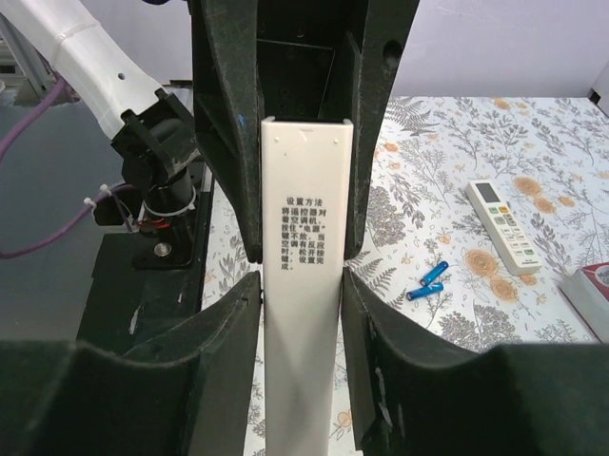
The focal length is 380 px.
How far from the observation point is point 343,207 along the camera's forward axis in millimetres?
125

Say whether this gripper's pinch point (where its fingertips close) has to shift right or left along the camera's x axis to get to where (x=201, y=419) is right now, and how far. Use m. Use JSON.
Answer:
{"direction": "left", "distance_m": 0.017}

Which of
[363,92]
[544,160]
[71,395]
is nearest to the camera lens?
[71,395]

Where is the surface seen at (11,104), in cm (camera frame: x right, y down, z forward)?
(-49.8, -21.8, 62.8)

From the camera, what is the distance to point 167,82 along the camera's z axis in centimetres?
67.1

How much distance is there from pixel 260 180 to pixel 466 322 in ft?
1.167

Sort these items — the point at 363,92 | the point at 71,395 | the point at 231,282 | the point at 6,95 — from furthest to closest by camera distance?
1. the point at 6,95
2. the point at 231,282
3. the point at 363,92
4. the point at 71,395

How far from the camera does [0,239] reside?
0.449 meters

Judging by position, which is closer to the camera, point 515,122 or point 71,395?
point 71,395

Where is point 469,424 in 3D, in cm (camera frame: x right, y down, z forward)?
(1.9, 2.3, 4.4)

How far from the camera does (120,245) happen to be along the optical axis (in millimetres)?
451

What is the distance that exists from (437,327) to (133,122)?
0.374 meters

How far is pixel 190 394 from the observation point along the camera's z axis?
6.0 cm

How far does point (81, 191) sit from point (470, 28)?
0.675 metres

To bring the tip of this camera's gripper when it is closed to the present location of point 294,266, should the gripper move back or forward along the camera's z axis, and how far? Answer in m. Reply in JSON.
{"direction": "back", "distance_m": 0.018}

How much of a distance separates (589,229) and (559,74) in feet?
1.309

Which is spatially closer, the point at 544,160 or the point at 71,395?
the point at 71,395

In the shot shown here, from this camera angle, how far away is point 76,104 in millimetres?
633

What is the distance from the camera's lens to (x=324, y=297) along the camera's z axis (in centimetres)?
13.4

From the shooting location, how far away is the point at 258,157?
0.436 ft

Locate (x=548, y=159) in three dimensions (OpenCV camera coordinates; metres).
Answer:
(0.393, -0.118, 0.596)

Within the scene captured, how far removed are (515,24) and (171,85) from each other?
617 mm

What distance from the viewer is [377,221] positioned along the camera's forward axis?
1.619 ft

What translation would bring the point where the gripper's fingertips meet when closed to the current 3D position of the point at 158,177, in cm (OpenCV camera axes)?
(-15.4, -7.8, 24.7)

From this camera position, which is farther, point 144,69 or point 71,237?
point 144,69

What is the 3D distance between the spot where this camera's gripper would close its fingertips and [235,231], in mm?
335

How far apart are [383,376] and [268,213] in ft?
0.224
